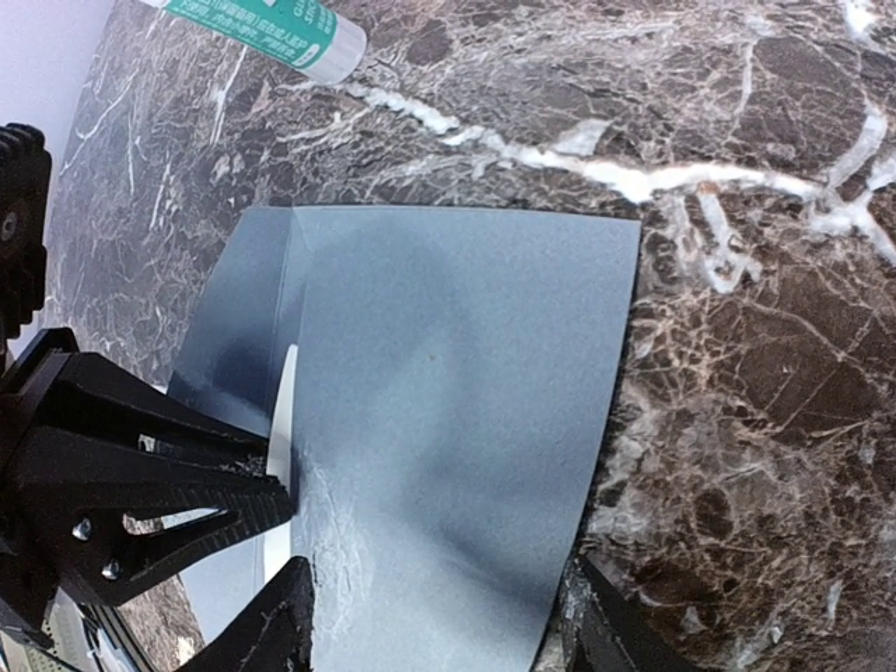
- For a loop over y counting down from height-1 in top-left-origin pixel coordinates, which is reached first, the grey envelope @ column 458, row 335 or the white-and-teal cylindrical glue stick @ column 303, row 34?
- The grey envelope.
- If I poke the white-and-teal cylindrical glue stick @ column 303, row 34 on its right side, will it slide toward the centre of the photo?
- No.
- If the arm is centered on the grey envelope @ column 458, row 335 and needs to be centered on the white-and-teal cylindrical glue stick @ column 303, row 34, does it move left or right in the camera view?
- Left.
